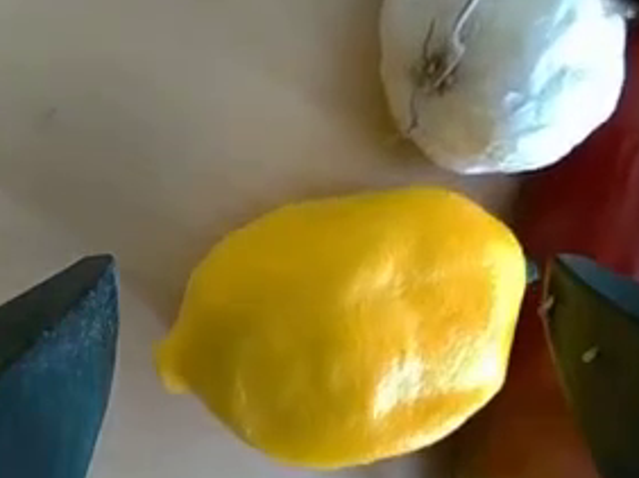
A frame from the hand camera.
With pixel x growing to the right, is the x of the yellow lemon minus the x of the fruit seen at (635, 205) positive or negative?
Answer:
negative
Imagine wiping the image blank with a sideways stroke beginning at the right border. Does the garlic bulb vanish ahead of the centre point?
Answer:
yes
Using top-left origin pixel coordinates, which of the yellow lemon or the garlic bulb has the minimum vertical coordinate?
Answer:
the garlic bulb
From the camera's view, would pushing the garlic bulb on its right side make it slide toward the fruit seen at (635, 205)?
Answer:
no
